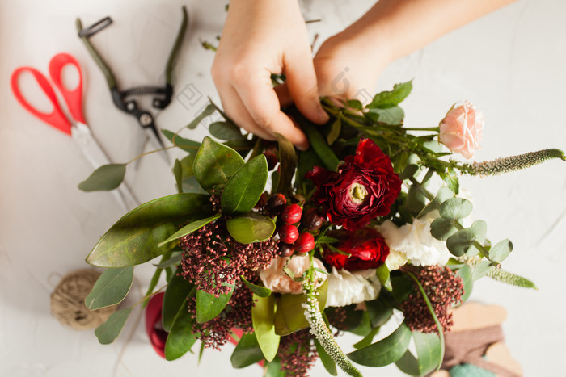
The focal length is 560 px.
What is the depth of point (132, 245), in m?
0.406
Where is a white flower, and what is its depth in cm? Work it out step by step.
Location: (413, 244)
Opposite edges: (378, 230), (450, 254)
Apparent span = √((450 − 378)² + (254 − 230)²) = 76 px
True span ≈ 6.3 cm
Distance = focal length × true span ÷ apparent span = 560 × 6.3 ÷ 76 = 46.4 cm
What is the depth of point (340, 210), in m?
0.431
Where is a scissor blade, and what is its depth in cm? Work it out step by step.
Location: (100, 161)
Opposite edges: (74, 125), (133, 208)
Apparent span = √((133 − 74)² + (208 − 125)²) = 102 px
True span ≈ 12.8 cm
Distance = focal length × true span ÷ apparent span = 560 × 12.8 ÷ 102 = 70.3 cm
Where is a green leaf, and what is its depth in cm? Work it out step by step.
Location: (145, 231)
Opposite edges: (90, 263), (206, 195)
Apparent span = √((206 − 90)² + (263 − 195)²) = 134 px
True span ≈ 9.9 cm
Distance = focal length × true span ÷ apparent span = 560 × 9.9 ÷ 134 = 41.4 cm
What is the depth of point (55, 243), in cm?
72.7
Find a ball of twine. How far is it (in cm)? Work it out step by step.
Location: (76, 301)
Opposite edges: (69, 273), (86, 328)
Apparent span = √((86 − 69)² + (328 − 273)²) = 58 px
True span ≈ 7.3 cm
Distance = focal length × true span ÷ apparent span = 560 × 7.3 ÷ 58 = 70.5 cm
